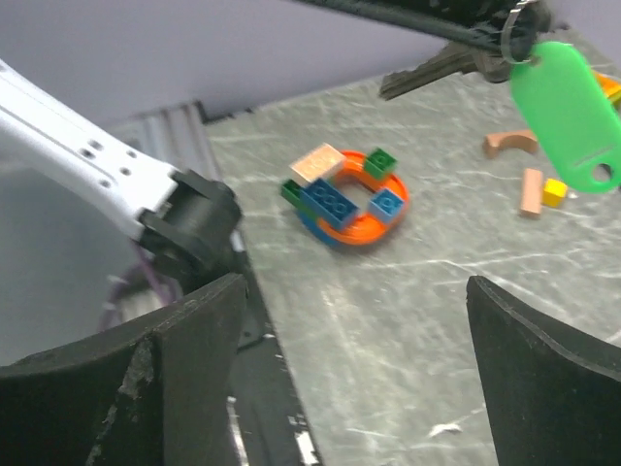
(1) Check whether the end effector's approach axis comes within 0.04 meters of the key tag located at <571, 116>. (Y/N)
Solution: N
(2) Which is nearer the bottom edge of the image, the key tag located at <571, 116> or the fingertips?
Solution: the fingertips
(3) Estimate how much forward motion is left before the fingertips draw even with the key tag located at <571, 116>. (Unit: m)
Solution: 0.022
